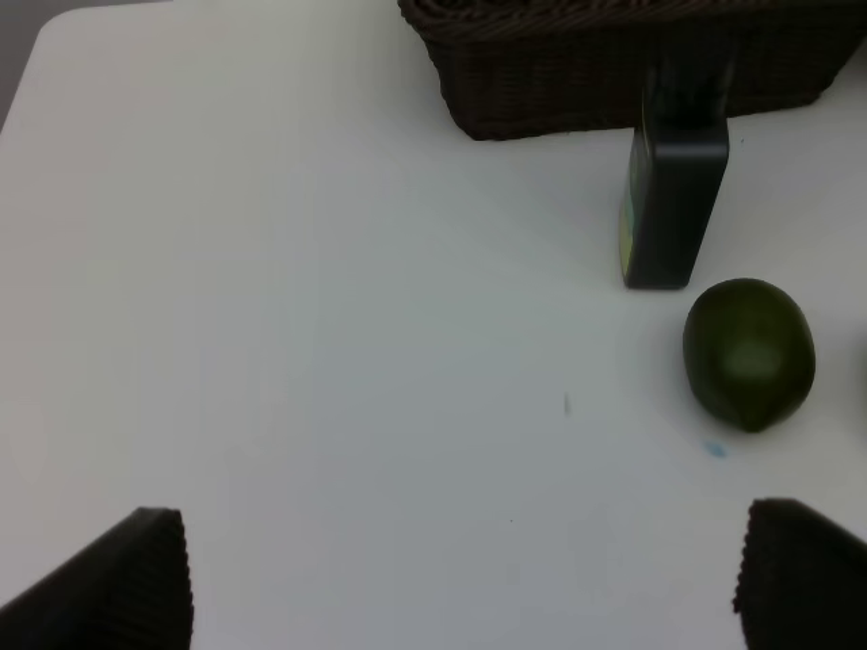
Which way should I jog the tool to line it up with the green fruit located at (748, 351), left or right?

Right.

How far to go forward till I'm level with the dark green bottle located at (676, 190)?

273 mm.

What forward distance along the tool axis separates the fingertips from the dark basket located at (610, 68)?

385 mm.

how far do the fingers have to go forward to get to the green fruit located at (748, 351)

232 mm.

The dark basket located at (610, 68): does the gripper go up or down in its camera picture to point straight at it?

Up.

